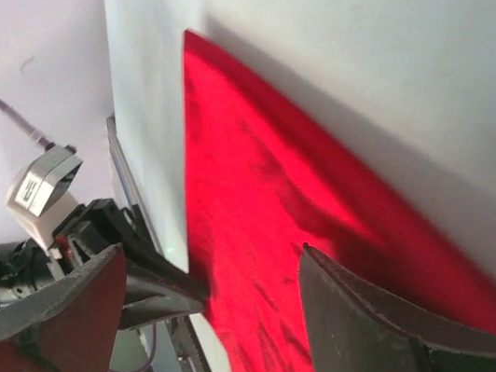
Query: How far forward of the tool tip is the red cloth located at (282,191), along the tool axis?
Result: 0.042 m
Query: How far must I translate sideways so my jaws align with the red cloth?
Result: 0.033 m right
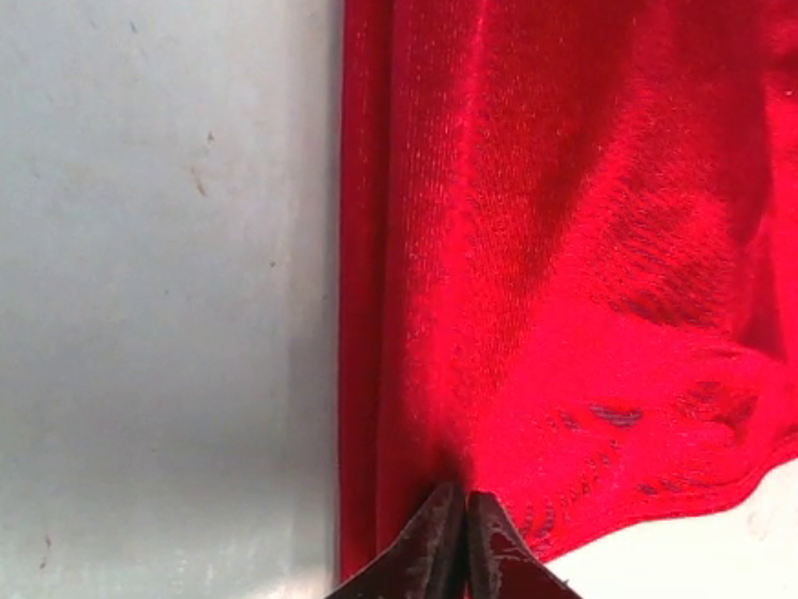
Query: How far forward of the tool tip is the red cloth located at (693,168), along the tool axis?
Result: 0.045 m
Query: How far must I translate sideways so my jaws align with the red cloth?
Result: 0.044 m right
